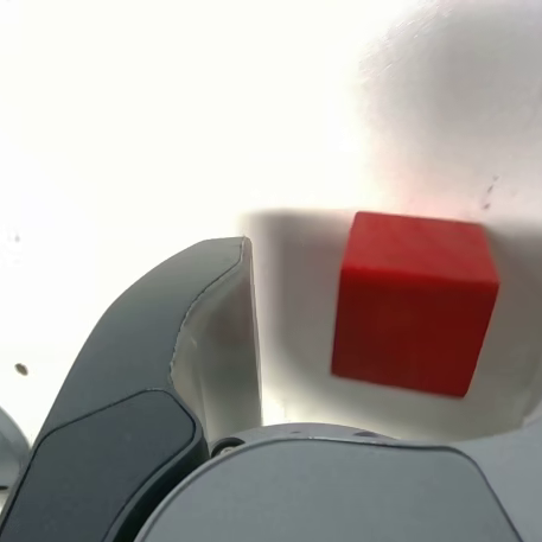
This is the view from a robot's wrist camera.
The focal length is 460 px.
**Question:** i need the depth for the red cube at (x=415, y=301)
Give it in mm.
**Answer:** 122 mm

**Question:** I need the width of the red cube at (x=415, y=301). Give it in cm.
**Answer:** 3.9 cm

